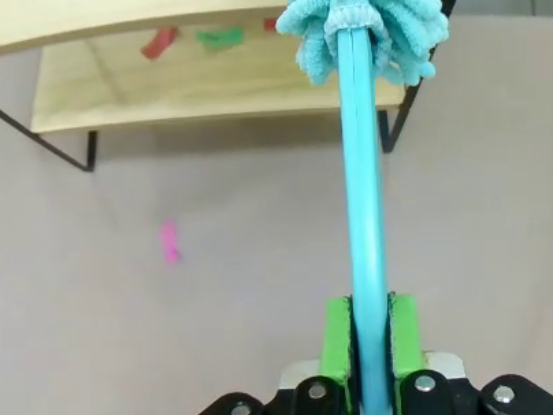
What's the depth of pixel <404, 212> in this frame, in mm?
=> about 605 mm
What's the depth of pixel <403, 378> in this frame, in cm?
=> about 10.8 cm
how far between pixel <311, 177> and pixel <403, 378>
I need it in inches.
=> about 20.5 in
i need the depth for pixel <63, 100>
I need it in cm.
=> about 49.9 cm
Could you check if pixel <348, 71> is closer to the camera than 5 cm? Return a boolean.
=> false
